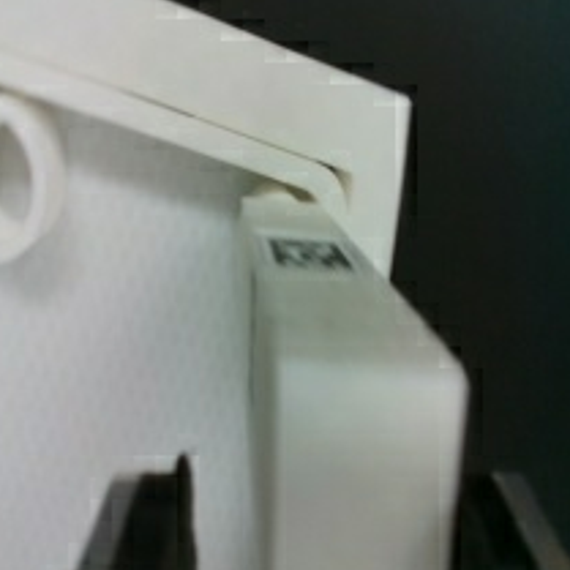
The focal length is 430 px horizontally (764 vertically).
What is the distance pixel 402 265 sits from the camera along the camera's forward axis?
208 millimetres

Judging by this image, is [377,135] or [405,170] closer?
[377,135]

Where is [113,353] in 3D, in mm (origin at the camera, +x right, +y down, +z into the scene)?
(-75, 17, 189)

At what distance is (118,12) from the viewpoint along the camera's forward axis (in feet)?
0.492

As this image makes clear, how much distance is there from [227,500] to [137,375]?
5.4cm

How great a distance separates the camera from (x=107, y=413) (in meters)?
0.192

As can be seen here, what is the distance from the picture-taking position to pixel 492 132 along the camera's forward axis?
0.207 m

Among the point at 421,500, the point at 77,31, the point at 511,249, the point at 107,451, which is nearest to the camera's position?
the point at 421,500

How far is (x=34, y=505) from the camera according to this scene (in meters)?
0.192

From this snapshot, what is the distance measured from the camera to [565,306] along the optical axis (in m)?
0.225

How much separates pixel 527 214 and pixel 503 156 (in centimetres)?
2.2

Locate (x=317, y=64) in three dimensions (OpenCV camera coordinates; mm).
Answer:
(13, -48, 165)

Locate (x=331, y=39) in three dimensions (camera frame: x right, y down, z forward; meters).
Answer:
(0.020, -0.061, 0.190)

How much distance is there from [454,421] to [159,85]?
122 millimetres

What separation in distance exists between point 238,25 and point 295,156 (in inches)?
1.75

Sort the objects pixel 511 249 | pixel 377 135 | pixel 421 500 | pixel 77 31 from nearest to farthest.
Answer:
pixel 421 500
pixel 77 31
pixel 377 135
pixel 511 249

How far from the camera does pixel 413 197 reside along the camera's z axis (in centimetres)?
20.4

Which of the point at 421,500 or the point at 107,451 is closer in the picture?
the point at 421,500

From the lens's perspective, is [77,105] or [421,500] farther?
[77,105]

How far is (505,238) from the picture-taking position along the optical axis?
21.5 cm

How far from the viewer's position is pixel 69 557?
0.649 feet

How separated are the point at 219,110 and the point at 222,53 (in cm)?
1.2
